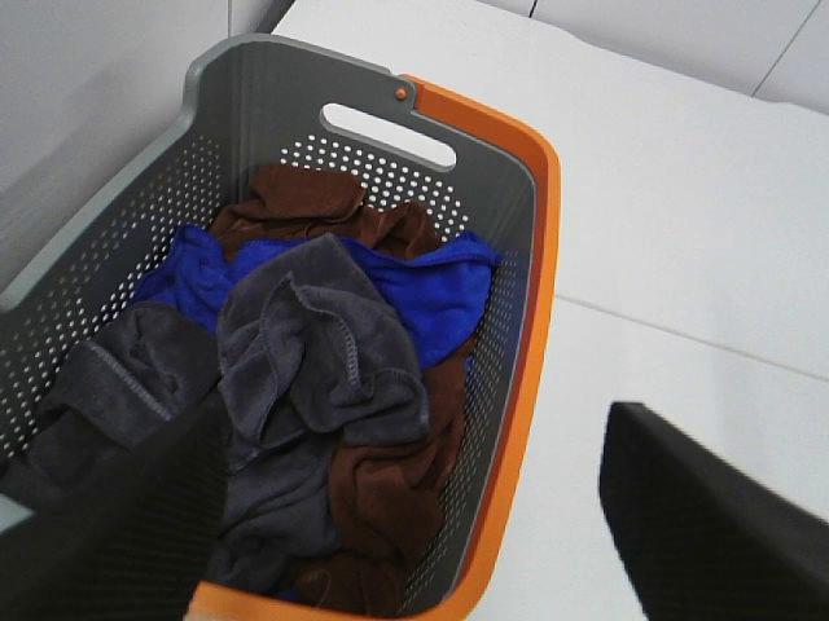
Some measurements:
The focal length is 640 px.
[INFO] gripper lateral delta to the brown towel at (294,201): 9.1 centimetres to the left
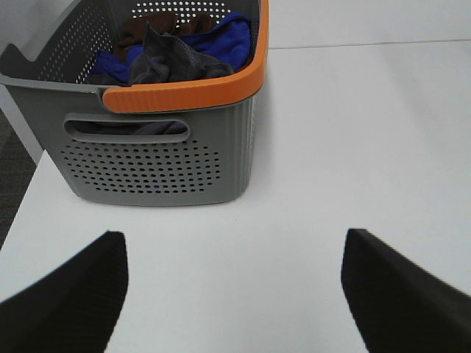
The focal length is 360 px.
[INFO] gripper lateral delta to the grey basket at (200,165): 3.3 centimetres to the left
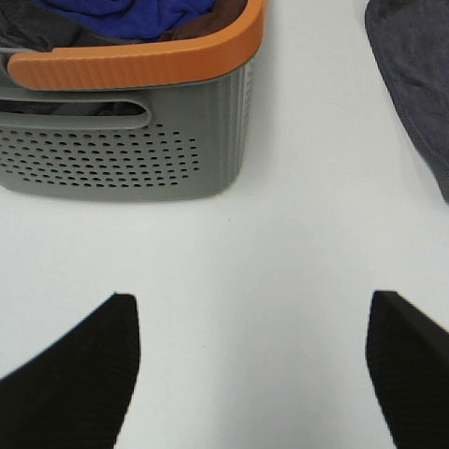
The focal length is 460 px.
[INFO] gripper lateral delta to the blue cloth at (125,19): 12.3 centimetres to the left
